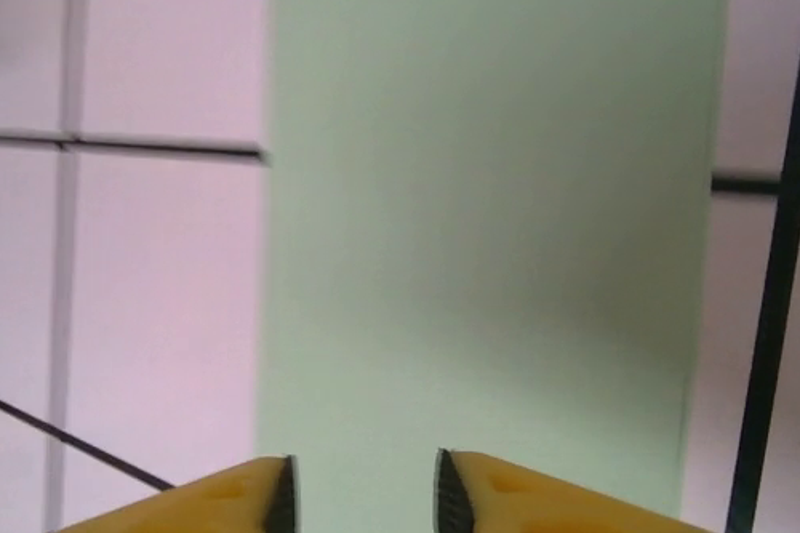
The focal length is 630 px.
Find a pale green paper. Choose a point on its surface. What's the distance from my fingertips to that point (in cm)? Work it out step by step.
Where the fingertips would meet: at (368, 488), depth ≈ 9.3 cm
Pale green paper: at (500, 31), depth ≈ 12.7 cm
Forward = object depth − fingertip depth = 12.7 − 9.3 = 3.4 cm
Right of the fingertips ≈ 2.7 cm
Down from the fingertips ≈ -8.0 cm
Straight-line distance = √(forward² + right² + down²) = √(3.4² + 2.7² + (-8.0)²) = 9.1 cm
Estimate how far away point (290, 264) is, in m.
0.159
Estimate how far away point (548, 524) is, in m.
0.070
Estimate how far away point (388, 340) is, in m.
0.144
